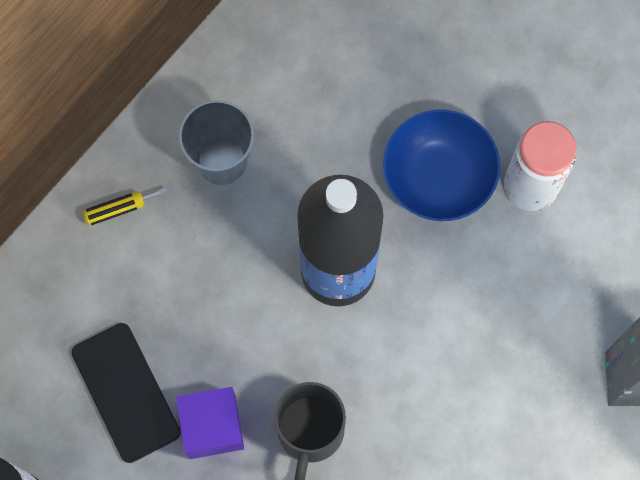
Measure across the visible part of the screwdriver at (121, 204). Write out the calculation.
Actual size: about 10.2 cm
Edges: (84, 218), (166, 189)
Size in the image = sqrt((166 - 84)^2 + (218 - 189)^2) = 87 px
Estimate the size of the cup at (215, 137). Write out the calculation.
Actual size: about 9.3 cm
Edges: (204, 177), (226, 101)
Size in the image = sqrt((226 - 204)^2 + (177 - 101)^2) = 79 px
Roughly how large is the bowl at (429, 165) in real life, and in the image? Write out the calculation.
Actual size: about 13.6 cm
Edges: (383, 165), (499, 165)
Size in the image = 499 - 383 = 116 px
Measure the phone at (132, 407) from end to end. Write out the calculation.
Actual size: about 15.0 cm
Edges: (97, 335), (154, 451)
Size in the image = sqrt((154 - 97)^2 + (451 - 335)^2) = 129 px
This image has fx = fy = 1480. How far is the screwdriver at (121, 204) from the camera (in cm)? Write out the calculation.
Depth = focal length * actual size / size in the image = 1480 * 10.2 / 87 = 173.5 cm
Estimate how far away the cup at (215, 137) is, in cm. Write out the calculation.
Depth = focal length * actual size / size in the image = 1480 * 9.3 / 79 = 174.2 cm
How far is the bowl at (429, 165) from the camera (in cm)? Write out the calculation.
Depth = focal length * actual size / size in the image = 1480 * 13.6 / 116 = 173.5 cm
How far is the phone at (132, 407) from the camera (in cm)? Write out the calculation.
Depth = focal length * actual size / size in the image = 1480 * 15.0 / 129 = 172.1 cm
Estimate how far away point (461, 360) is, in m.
1.713
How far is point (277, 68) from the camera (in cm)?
180.6
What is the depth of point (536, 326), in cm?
172.3
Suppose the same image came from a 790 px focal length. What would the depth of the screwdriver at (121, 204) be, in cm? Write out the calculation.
Depth = focal length * actual size / size in the image = 790 * 10.2 / 87 = 92.6 cm
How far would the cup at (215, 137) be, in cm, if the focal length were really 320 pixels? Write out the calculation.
Depth = focal length * actual size / size in the image = 320 * 9.3 / 79 = 37.7 cm
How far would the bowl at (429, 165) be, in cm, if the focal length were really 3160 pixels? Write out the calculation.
Depth = focal length * actual size / size in the image = 3160 * 13.6 / 116 = 370.5 cm
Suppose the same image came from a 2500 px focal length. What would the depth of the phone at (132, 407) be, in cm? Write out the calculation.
Depth = focal length * actual size / size in the image = 2500 * 15.0 / 129 = 290.7 cm
